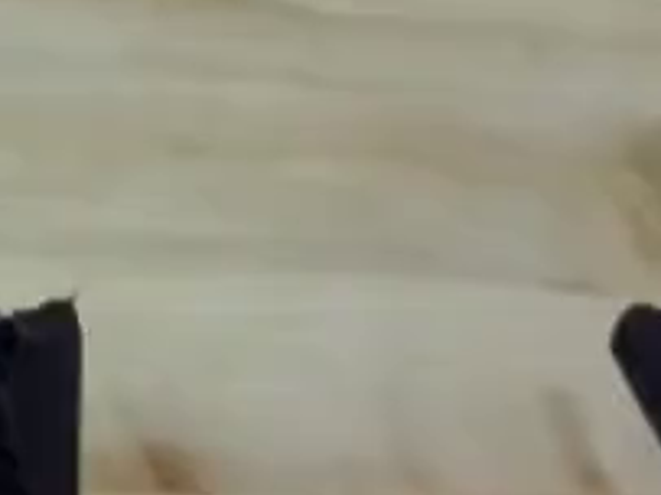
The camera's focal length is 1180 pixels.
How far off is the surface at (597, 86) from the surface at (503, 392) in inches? 7.0
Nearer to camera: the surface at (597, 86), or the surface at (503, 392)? surface at (503, 392)
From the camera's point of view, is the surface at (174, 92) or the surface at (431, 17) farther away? surface at (431, 17)
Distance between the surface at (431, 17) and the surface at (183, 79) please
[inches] 5.3
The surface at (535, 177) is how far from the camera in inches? 21.8
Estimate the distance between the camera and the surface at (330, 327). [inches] 18.7
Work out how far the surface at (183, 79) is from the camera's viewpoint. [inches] 19.9
